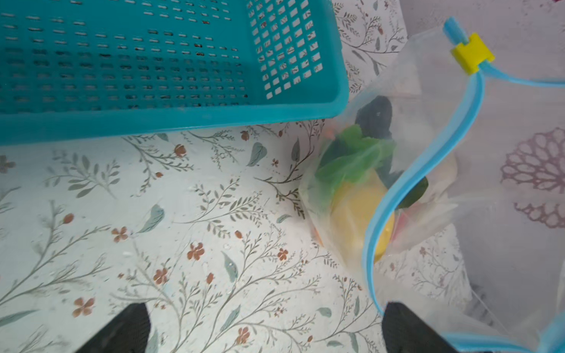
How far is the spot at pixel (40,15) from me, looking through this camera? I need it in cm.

19.5 cm.

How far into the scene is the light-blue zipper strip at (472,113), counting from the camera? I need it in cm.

13.4 cm.

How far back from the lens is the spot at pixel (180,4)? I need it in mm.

268 mm.

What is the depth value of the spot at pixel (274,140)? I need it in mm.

322 mm.

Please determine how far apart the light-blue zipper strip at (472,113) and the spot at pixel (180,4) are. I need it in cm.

28.5 cm.

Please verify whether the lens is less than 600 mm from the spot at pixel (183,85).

Yes.

